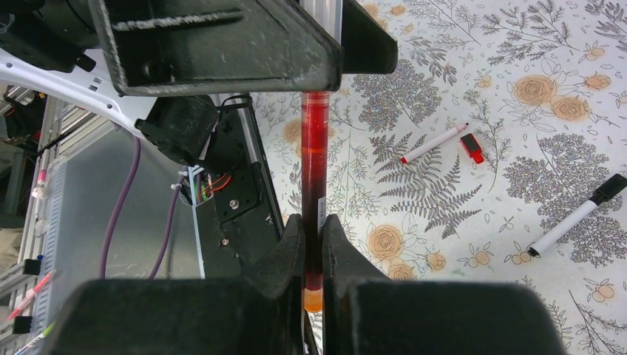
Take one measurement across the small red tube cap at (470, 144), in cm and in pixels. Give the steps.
True size ~ 3.4 cm
Edge pixels: (465, 135), (481, 163)
Size in the image = sqrt((481 - 465)**2 + (163 - 135)**2) = 32 px
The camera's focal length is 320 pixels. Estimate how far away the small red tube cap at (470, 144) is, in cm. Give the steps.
Distance from the camera = focal length * true size / size in the image = 320 * 3.4 / 32 = 34.0 cm
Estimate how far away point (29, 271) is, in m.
0.598
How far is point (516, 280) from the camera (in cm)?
29.5
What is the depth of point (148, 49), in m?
0.119
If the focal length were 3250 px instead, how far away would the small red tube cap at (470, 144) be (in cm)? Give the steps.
Distance from the camera = focal length * true size / size in the image = 3250 * 3.4 / 32 = 345.3 cm
